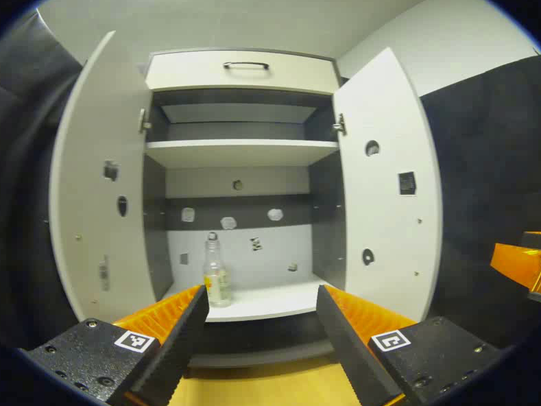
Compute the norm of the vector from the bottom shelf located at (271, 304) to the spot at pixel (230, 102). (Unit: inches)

23.6 inches

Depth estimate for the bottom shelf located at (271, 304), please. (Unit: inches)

19.6 inches

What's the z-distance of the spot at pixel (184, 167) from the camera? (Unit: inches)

25.3 inches

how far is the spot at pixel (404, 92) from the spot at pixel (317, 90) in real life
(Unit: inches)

9.7 inches

